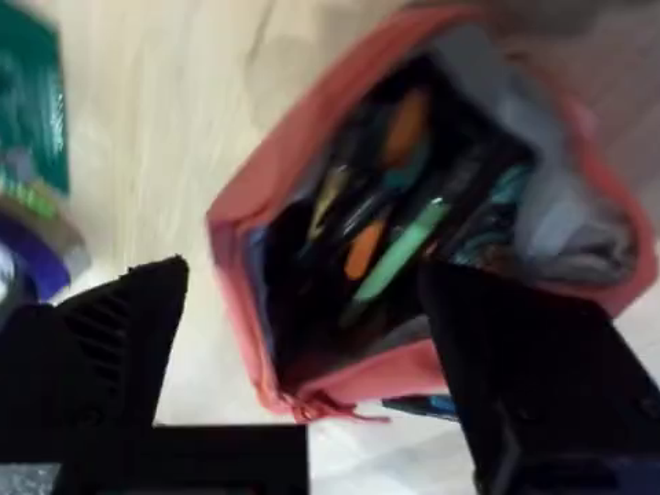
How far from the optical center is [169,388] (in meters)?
0.596

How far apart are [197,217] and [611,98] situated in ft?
0.811

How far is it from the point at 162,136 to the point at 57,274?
200mm

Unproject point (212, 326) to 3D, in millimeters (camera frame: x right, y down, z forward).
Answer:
(-103, 69, 436)

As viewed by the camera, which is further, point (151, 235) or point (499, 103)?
point (151, 235)

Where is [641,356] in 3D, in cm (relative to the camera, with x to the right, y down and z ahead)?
(14.4, 5.1, 24.3)

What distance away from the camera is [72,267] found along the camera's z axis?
42.8 centimetres

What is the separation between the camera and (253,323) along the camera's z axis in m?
0.213

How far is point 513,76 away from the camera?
0.176 metres

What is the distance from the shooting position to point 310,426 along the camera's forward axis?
472mm

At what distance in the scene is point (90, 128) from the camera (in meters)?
0.326

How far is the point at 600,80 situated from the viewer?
173 mm

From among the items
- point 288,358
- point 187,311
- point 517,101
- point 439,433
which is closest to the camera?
point 517,101

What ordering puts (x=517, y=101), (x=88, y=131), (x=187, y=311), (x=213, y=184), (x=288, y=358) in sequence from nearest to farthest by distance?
1. (x=517, y=101)
2. (x=288, y=358)
3. (x=213, y=184)
4. (x=88, y=131)
5. (x=187, y=311)

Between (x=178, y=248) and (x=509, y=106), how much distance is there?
27.0 cm

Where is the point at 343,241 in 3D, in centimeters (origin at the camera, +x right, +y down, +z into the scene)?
(0.5, -0.3, 21.4)

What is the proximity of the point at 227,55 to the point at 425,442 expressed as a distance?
30.8cm

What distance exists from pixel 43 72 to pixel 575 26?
11.71 inches

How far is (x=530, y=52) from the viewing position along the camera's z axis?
0.177m

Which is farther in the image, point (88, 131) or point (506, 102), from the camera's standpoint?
point (88, 131)

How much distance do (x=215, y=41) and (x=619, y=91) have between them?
0.553 ft

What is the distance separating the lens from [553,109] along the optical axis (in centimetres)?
17.7

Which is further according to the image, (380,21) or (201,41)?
(201,41)
